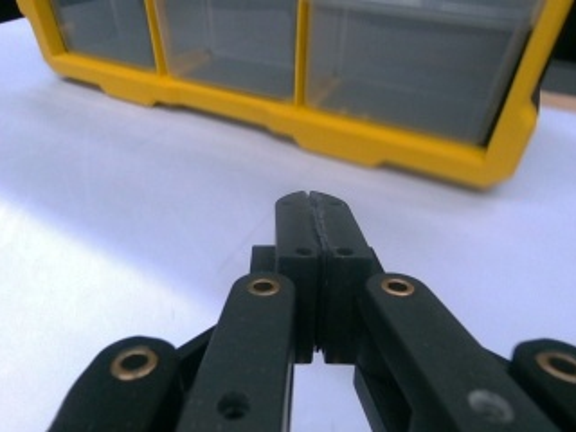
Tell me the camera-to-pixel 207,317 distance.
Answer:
~0.164 meters.
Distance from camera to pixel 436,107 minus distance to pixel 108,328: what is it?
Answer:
~0.062 meters.
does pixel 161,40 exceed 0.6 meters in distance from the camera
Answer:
No.
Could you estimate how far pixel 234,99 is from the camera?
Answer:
~0.277 meters.
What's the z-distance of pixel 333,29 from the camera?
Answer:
~0.223 meters.
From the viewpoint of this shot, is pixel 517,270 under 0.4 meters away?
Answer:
Yes.
